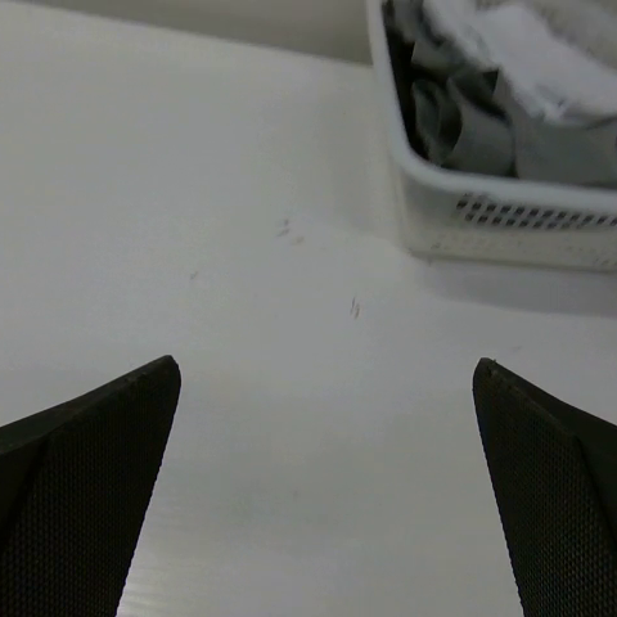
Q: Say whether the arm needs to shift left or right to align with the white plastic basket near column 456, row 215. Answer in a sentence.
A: That's right.
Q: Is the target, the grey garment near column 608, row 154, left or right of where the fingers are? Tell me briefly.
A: Right, judging by the image.
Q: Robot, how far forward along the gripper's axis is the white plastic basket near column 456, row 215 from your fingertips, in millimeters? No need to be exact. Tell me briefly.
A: 190 millimetres from the fingertips.
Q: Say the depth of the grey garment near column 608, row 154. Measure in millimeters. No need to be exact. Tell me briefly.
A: Maybe 351 millimetres.
